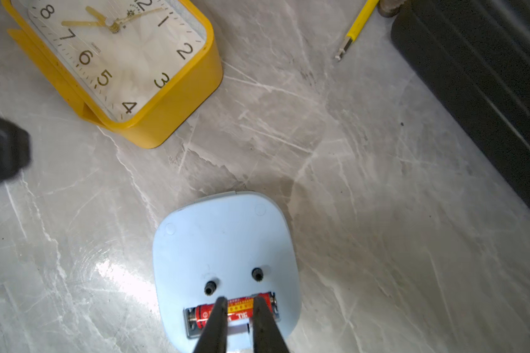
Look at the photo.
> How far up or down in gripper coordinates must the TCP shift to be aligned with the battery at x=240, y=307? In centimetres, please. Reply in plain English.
The TCP, moving up or down in gripper coordinates to center on the battery at x=240, y=307, needs to go 3.0 cm down.
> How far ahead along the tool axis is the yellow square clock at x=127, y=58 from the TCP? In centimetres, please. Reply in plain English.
The yellow square clock at x=127, y=58 lies ahead of the gripper tips, along the gripper axis, by 11.8 cm.
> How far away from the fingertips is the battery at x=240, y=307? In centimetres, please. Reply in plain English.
Measured at the fingertips, my distance to the battery at x=240, y=307 is 3.8 cm.
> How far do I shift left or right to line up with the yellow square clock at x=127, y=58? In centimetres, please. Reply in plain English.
Relative to the jaws, the side-to-side position of the yellow square clock at x=127, y=58 is 8.4 cm left.
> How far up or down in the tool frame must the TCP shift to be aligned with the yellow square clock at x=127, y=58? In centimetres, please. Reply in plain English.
The up/down offset of the yellow square clock at x=127, y=58 from the tool axis, in the tool frame, is 9.8 cm up.
